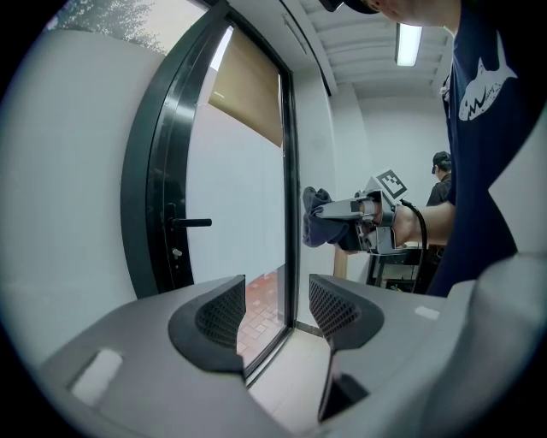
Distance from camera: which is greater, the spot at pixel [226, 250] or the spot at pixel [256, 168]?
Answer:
spot at pixel [256, 168]
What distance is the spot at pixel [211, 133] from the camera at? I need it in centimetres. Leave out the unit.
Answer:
42.1
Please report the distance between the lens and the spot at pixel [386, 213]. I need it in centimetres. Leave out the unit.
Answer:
18.0
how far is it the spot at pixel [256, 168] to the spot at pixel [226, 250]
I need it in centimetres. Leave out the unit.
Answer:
44.4
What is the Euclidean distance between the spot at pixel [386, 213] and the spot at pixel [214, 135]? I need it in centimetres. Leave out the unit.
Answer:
59.1
